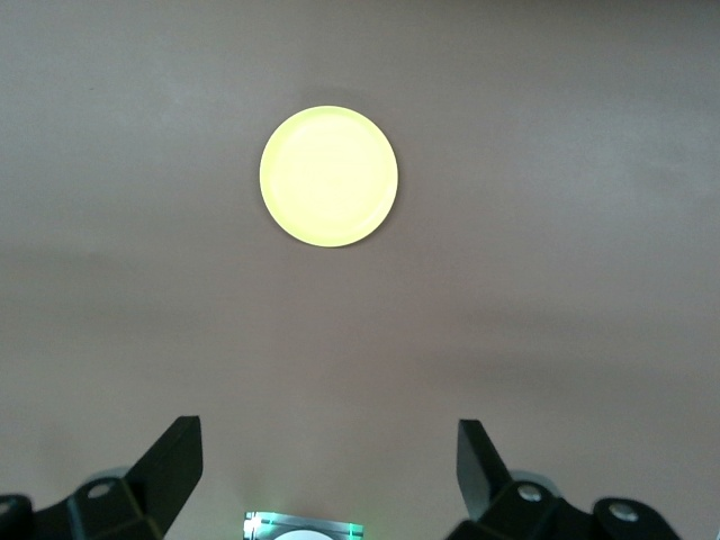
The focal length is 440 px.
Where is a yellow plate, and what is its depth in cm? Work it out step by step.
Pixel: (329, 165)
Opposite edges: (279, 126), (377, 225)
Size in the image = √((377 − 279)² + (225 − 126)²) = 139 px
Physical size ≈ 18.6 cm
Depth = focal length × physical size ÷ size in the image = 440 × 18.6 ÷ 139 = 58.9 cm
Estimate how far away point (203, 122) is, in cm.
59.0
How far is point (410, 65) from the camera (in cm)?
57.1
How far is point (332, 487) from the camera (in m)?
0.696
